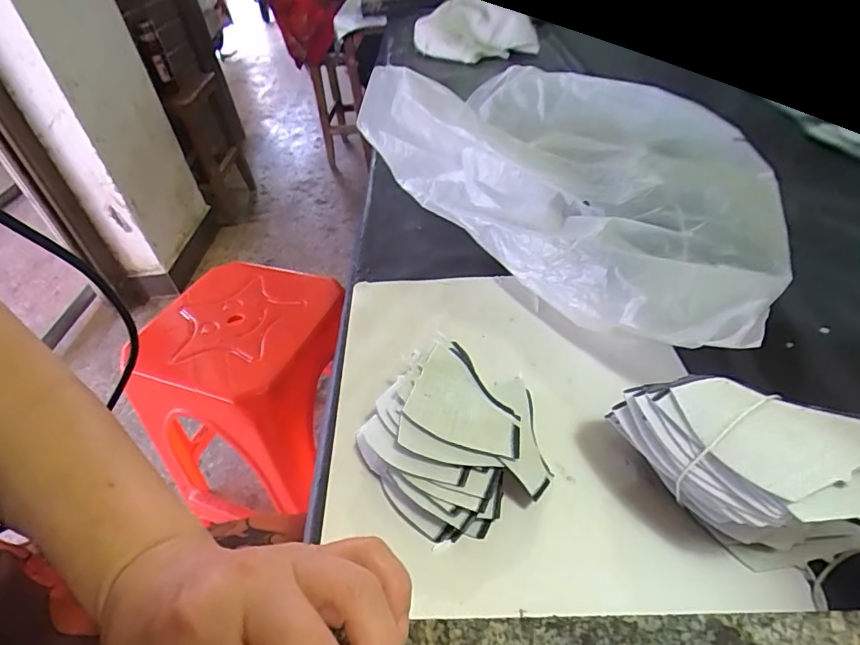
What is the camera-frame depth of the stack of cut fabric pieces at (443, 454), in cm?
31.5
